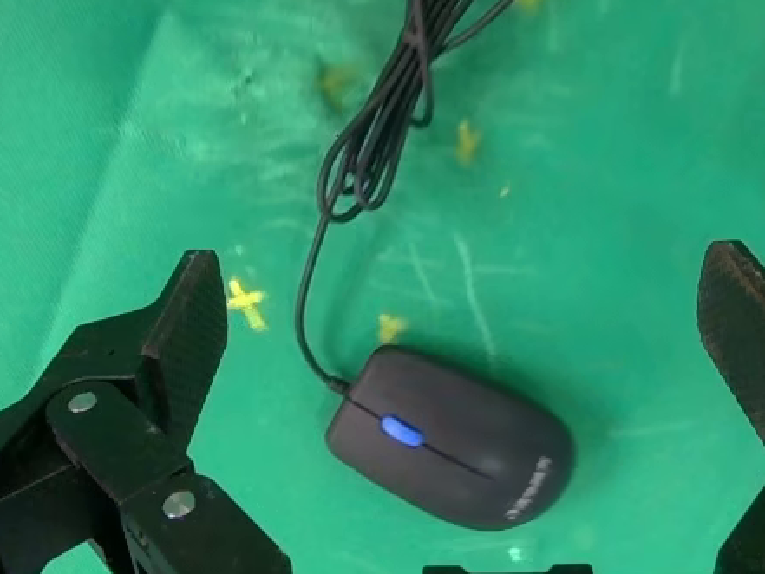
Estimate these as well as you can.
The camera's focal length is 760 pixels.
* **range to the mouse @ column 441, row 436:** 30 cm
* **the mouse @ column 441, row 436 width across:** 6 cm
